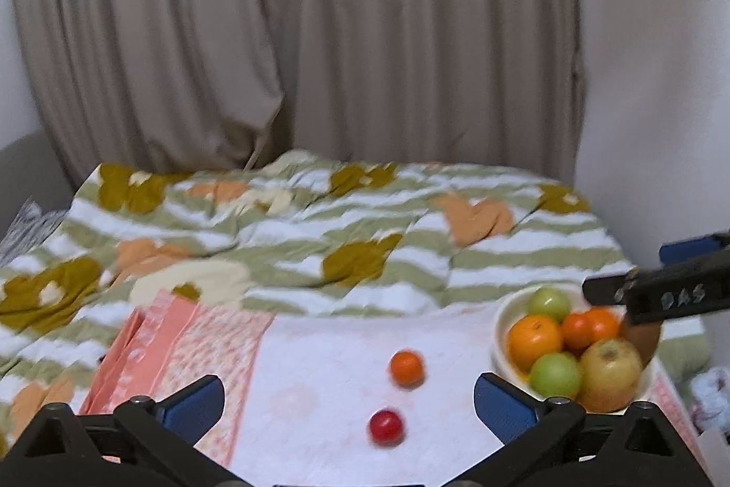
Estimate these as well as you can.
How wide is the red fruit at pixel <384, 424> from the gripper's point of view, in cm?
3.1 cm
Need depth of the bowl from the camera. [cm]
42.6 cm
